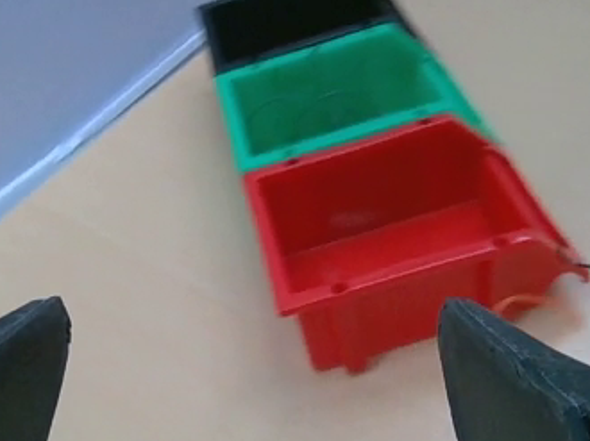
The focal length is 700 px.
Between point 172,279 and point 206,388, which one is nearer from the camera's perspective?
point 206,388

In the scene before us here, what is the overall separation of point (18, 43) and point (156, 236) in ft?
0.713

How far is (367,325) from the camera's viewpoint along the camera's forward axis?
0.400 meters

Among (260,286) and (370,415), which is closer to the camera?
(370,415)

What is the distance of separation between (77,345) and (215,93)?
0.942 feet

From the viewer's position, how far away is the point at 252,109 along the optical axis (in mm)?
551

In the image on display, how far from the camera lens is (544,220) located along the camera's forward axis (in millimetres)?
426

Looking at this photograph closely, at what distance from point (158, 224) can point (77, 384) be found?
0.147m

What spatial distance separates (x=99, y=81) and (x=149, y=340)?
0.313 meters

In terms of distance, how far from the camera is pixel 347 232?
0.495m

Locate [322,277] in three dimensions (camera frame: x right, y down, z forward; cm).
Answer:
(1.9, 3.9, 47.7)

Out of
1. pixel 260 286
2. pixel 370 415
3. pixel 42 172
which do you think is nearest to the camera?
pixel 370 415

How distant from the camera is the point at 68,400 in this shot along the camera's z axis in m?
0.448

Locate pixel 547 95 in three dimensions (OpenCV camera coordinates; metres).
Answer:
(0.203, -0.101, 0.568)

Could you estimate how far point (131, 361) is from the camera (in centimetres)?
46.1

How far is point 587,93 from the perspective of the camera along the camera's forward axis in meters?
0.560

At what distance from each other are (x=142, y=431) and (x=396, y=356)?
6.36 inches

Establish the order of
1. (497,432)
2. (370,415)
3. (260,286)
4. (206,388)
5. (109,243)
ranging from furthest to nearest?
(109,243)
(260,286)
(206,388)
(370,415)
(497,432)

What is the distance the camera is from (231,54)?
0.649m

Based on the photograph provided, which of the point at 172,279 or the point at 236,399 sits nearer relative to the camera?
the point at 236,399

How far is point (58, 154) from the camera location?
2.143ft

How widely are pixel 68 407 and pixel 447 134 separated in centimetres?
30.1

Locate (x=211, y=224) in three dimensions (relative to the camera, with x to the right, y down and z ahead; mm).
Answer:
(-64, 3, 540)
